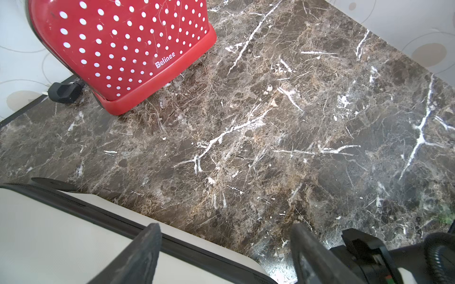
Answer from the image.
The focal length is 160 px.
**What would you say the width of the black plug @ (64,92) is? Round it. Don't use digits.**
four centimetres

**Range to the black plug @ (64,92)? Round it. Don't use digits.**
thirty-two centimetres

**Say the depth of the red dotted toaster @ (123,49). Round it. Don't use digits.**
twenty-four centimetres

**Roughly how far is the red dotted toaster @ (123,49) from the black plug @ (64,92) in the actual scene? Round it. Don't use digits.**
eighteen centimetres

